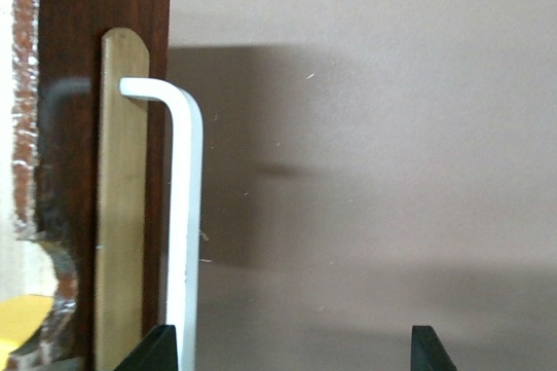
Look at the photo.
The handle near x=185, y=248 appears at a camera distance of 6 inches.
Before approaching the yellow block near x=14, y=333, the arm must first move 5 inches left and 0 inches up.
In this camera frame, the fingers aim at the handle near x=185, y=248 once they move up.
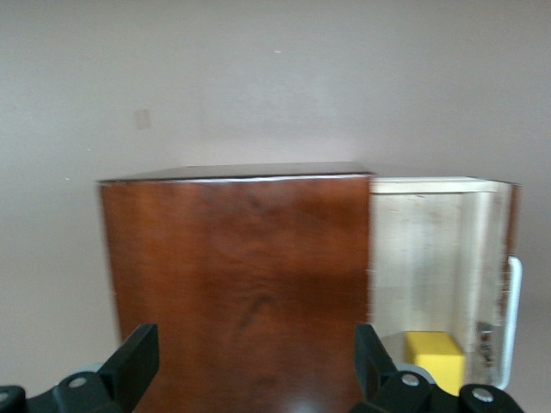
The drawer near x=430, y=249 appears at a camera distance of 15 inches.
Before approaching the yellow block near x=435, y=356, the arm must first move 7 inches right and 4 inches down.
